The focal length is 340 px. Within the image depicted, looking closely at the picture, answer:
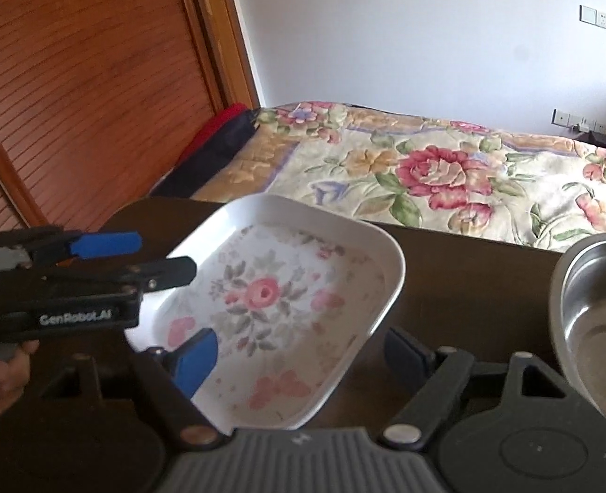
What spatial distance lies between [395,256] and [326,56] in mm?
1816

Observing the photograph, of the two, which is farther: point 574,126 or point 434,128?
point 574,126

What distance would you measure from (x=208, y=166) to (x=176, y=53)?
34.8cm

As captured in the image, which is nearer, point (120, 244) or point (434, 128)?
point (120, 244)

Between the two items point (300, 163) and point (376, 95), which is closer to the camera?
point (300, 163)

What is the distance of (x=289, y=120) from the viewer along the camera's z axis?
3.508ft

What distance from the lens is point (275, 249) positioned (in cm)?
22.8

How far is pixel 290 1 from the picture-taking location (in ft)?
4.909

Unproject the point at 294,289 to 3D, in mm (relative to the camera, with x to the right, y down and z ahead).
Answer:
(-5, 25, 203)

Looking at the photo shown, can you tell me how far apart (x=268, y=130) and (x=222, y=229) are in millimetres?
862

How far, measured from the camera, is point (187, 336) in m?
0.195

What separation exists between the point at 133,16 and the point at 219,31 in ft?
3.571

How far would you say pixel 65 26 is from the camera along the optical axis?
49.0 centimetres

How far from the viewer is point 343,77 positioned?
1727 mm

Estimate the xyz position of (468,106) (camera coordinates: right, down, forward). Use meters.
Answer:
(0.851, -0.721, 1.529)

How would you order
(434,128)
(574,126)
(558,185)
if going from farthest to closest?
(574,126) → (434,128) → (558,185)

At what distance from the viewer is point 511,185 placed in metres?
0.752

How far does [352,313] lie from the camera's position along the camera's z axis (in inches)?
7.23

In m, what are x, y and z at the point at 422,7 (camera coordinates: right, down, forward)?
(0.562, -1.124, 1.269)

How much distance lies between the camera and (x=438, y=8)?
123.9 centimetres

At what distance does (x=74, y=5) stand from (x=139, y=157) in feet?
1.433

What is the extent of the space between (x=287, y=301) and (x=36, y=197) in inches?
26.16

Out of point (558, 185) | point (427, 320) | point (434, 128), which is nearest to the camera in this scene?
point (427, 320)
